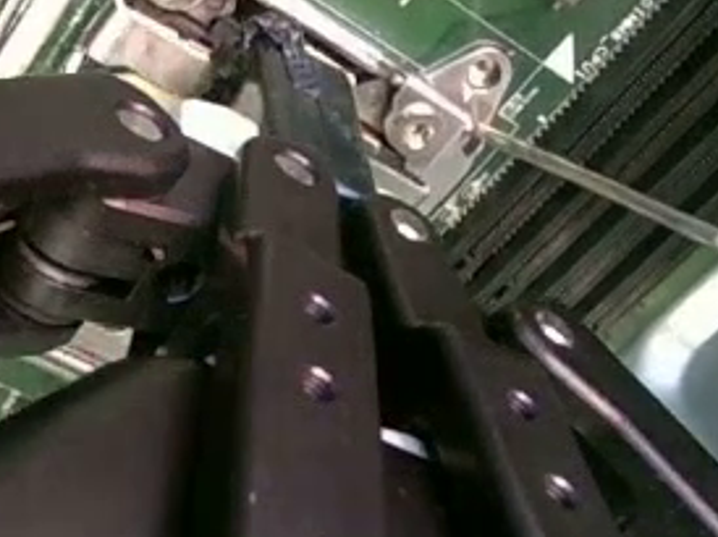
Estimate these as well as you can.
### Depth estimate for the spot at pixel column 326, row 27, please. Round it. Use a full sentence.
In camera coordinates, the spot at pixel column 326, row 27 has a depth of 16 centimeters.

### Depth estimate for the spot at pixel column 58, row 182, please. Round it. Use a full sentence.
In camera coordinates, the spot at pixel column 58, row 182 has a depth of 10 centimeters.

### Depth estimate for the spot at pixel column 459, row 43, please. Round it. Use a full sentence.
In camera coordinates, the spot at pixel column 459, row 43 has a depth of 17 centimeters.

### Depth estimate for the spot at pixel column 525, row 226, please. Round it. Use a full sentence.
In camera coordinates, the spot at pixel column 525, row 226 has a depth of 19 centimeters.

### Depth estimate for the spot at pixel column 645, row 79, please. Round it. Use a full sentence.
In camera coordinates, the spot at pixel column 645, row 79 has a depth of 18 centimeters.

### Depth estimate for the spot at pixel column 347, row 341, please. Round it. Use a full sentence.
In camera coordinates, the spot at pixel column 347, row 341 has a depth of 10 centimeters.

